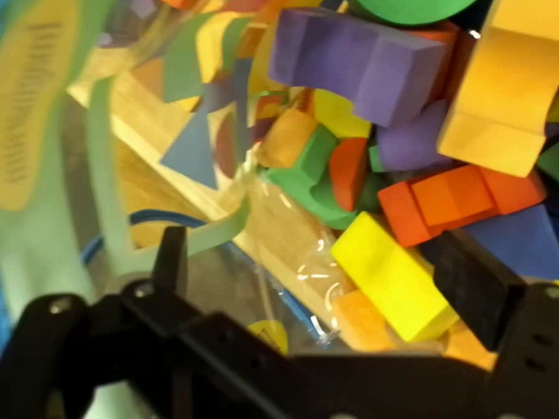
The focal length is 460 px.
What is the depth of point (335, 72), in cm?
24.1
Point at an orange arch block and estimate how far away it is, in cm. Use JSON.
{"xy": [524, 77], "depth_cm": 20.2}
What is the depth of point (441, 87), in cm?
24.8
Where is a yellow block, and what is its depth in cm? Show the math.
Pixel: (393, 279)
Endpoints: (370, 300), (421, 257)
Apparent span = sqrt((421 - 370)**2 + (300 - 257)**2) = 67 px
Physical span ~ 4.0 cm
Depth = focal length * physical span / apparent span = 460 * 4.0 / 67 = 27.5 cm
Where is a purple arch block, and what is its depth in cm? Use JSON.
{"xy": [359, 64], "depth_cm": 23.2}
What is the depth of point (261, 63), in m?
0.282
